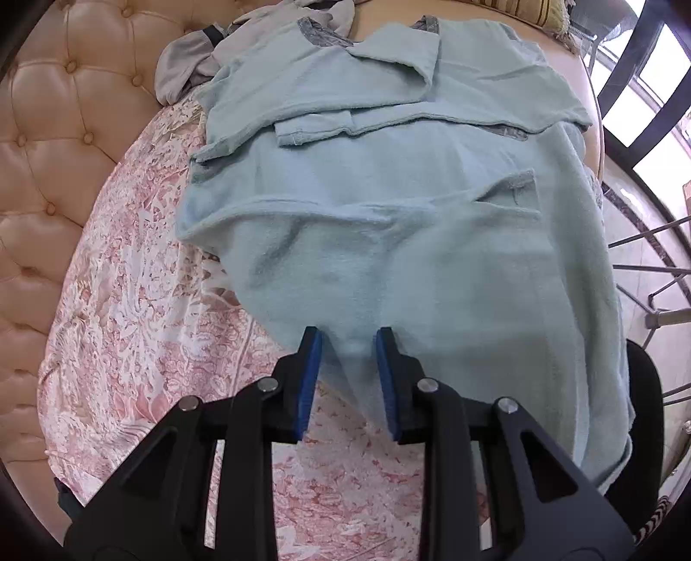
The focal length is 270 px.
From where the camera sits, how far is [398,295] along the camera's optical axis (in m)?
0.127

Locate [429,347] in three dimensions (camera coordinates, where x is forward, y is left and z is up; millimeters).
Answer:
(118, -39, -32)

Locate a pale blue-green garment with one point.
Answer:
[388, 215]

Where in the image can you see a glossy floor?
[647,279]

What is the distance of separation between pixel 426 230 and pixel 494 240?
0.037m

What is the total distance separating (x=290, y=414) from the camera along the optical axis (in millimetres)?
70

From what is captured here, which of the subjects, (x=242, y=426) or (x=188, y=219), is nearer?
(x=242, y=426)

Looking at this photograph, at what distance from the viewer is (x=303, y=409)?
0.249 ft

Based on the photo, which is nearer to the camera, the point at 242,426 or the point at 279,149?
the point at 242,426

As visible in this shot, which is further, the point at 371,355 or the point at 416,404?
the point at 371,355

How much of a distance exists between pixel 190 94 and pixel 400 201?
37.2 centimetres

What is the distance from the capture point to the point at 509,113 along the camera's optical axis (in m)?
0.147

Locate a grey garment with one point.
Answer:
[182, 74]

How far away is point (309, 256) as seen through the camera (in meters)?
0.132

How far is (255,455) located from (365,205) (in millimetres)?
120

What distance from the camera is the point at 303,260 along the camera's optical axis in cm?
13.2

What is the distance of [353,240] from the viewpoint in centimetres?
13.2

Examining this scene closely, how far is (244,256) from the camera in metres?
0.136

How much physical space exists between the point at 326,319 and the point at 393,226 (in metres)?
0.057

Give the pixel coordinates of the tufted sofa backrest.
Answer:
[64,129]

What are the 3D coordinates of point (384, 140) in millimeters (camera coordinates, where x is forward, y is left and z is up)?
(155, -24, 91)
